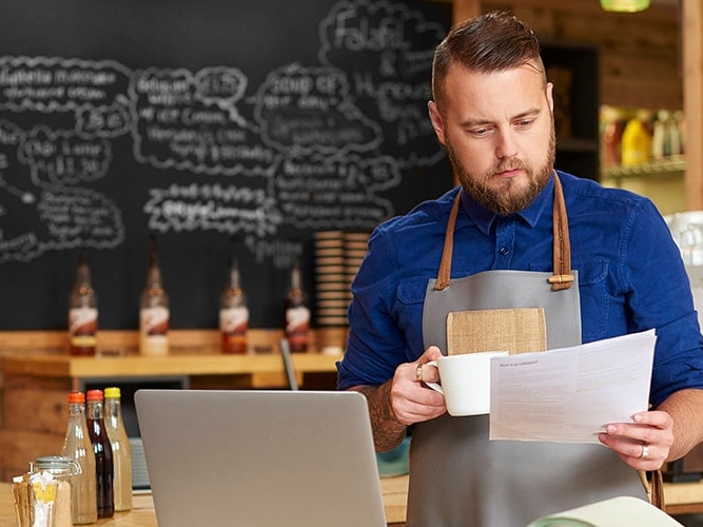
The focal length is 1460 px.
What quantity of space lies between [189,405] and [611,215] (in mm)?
694

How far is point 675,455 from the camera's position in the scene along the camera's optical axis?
6.02 ft

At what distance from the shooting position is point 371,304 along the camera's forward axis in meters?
2.21

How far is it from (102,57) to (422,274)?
10.6 feet

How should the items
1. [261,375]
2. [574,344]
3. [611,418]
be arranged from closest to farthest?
[611,418], [574,344], [261,375]

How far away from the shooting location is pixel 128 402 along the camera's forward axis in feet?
16.3

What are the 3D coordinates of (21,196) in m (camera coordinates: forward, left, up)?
(5.01, 1.13, 0.23)

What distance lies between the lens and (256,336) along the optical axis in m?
5.32

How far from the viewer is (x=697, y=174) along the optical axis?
427 cm

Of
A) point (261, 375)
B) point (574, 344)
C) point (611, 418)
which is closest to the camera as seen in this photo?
point (611, 418)

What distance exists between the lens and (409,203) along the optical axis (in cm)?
569

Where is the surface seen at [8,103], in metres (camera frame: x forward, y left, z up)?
(5.01, 1.18, 0.55)

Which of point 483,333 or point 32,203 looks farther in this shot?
point 32,203

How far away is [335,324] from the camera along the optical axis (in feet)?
17.4

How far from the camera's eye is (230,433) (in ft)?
5.51

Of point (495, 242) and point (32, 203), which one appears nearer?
point (495, 242)

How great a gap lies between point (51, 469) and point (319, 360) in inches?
109

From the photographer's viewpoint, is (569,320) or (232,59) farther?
(232,59)

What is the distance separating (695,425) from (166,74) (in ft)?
12.0

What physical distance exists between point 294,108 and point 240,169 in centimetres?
32

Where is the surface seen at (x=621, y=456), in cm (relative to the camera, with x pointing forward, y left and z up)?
(183, -34, -24)

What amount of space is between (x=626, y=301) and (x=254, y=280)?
3.37 m

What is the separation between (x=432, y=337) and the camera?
6.99 ft
